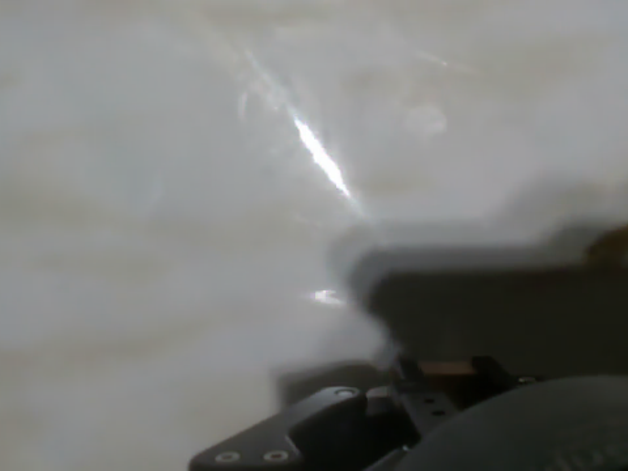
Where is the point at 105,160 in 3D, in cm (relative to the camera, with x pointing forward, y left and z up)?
(23.3, 8.0, 2.9)

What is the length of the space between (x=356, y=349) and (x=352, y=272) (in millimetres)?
31

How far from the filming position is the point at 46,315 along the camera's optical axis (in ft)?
0.783

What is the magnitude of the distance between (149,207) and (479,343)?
0.139m

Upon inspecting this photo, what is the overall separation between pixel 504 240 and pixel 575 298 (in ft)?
0.119

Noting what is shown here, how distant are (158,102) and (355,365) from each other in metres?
0.127

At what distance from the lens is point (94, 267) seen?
0.237m

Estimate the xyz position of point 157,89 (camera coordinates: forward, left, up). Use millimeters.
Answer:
(230, 60, 56)

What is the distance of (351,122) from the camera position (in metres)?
0.227

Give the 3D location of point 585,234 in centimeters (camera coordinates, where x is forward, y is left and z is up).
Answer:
(22.5, -10.5, 0.0)

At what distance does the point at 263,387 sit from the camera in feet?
0.774

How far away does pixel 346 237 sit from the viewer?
23.0 cm

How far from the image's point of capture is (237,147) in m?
0.230

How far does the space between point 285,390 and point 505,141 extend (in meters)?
0.130

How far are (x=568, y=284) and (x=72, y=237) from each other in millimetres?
194

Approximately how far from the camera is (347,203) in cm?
22.9

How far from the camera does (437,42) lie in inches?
8.75

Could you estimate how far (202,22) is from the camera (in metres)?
0.227
